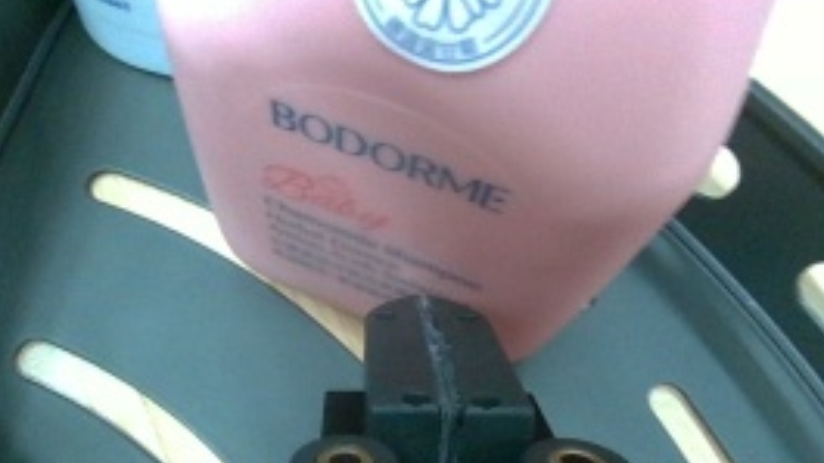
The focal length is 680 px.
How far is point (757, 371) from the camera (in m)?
0.132
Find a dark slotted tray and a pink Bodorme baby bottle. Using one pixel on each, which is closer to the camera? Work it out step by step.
Dark slotted tray: at (13, 265), depth ≈ 13.4 cm
Pink Bodorme baby bottle: at (461, 110), depth ≈ 7.5 cm
Comparison: 7.5 < 13.4
Closer: pink Bodorme baby bottle
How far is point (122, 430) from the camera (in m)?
0.123
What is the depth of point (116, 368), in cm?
12.7
